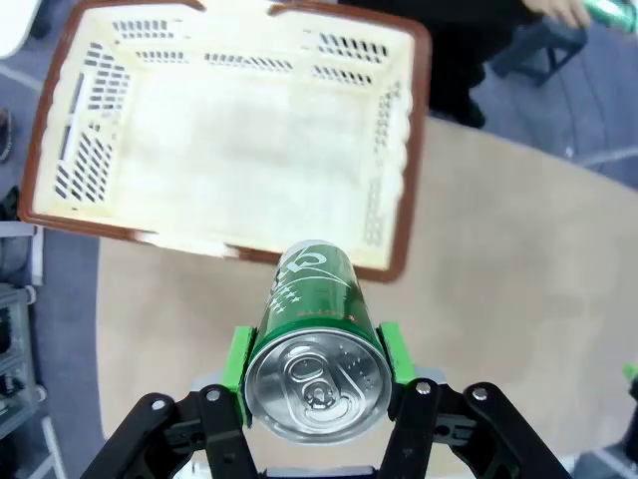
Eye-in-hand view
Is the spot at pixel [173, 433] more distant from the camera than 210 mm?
No
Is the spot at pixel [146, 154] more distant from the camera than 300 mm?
Yes
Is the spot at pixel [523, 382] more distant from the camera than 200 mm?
Yes
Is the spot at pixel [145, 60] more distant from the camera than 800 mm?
No
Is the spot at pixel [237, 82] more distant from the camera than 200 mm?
Yes
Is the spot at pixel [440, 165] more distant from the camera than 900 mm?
No
